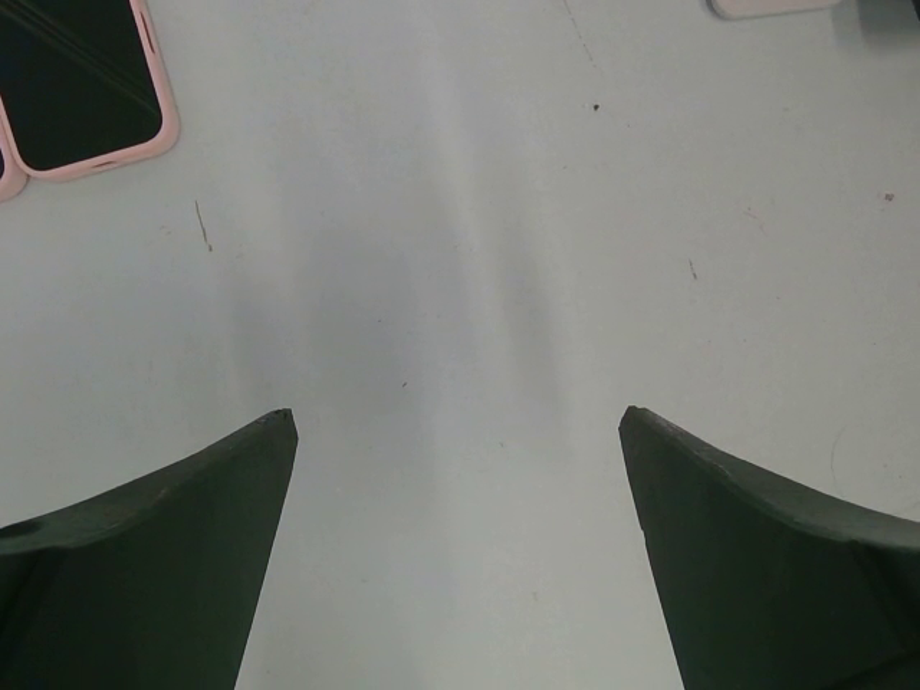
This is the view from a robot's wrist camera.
**If the gripper moved left, as seen from its wrist camera, would that carry it toward the phone near (88, 107)?
a: yes
b: no**
a

**Moving sideways, through which edge could the phone near (88, 107) leave the frame after the shorter trip: left or right?
a: left
b: right**
a

**Where would you grab the pink case near (164, 140), its right or left side, to pull it in toward the middle of the image?
a: right
b: left**
a

